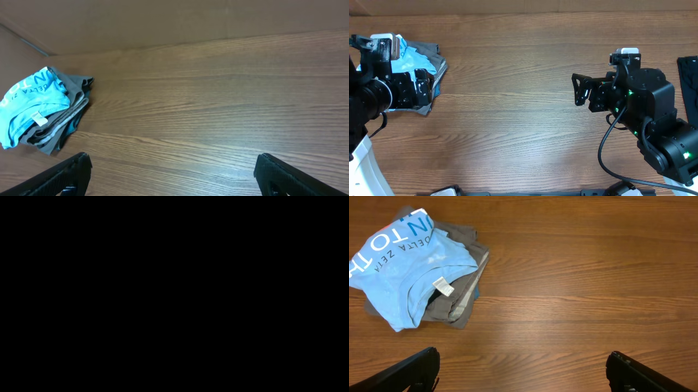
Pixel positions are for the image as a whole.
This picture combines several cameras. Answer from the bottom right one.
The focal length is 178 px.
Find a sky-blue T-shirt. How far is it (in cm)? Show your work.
Position in the image: (409, 267)
Opposite edges: (372, 302), (445, 232)
Span in pixels = √((445 − 372)² + (302 − 232)²) = 101 px
Actual span ≈ 22.7 cm
Distance from the camera = focal length × actual span ÷ span in pixels = 178 × 22.7 ÷ 101 = 40.0 cm
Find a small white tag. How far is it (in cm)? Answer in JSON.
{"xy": [443, 287], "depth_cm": 41.2}
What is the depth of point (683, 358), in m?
0.53
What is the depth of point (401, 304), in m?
0.37
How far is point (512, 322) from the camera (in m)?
0.50
